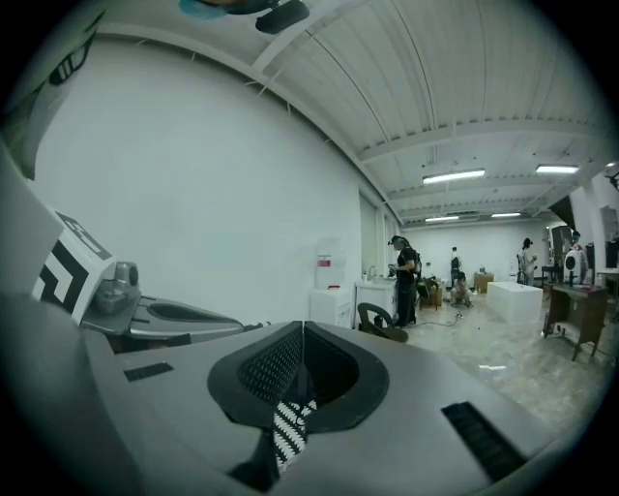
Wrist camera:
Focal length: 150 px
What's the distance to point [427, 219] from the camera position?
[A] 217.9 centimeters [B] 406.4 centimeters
[B] 406.4 centimeters
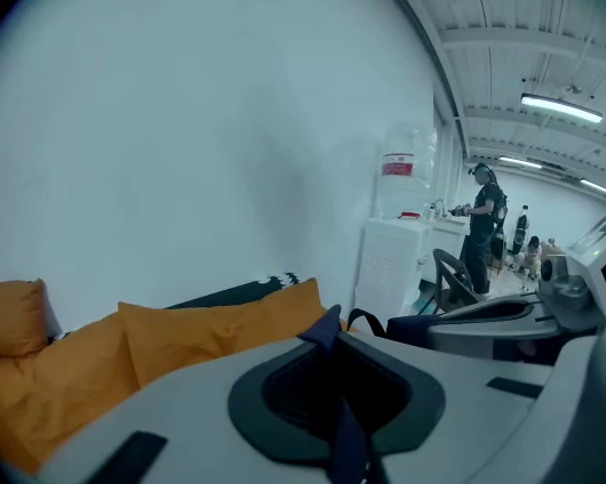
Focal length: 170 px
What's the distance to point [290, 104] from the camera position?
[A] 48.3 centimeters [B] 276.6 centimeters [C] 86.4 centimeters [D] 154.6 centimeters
[A] 48.3 centimeters
